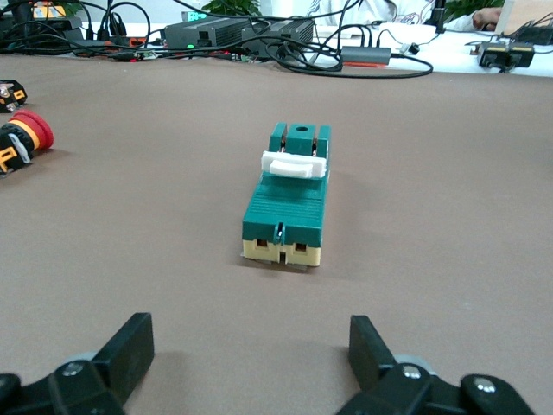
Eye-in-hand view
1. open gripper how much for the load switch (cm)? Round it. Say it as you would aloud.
Four centimetres
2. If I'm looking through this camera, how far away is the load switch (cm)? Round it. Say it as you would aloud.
Twenty centimetres
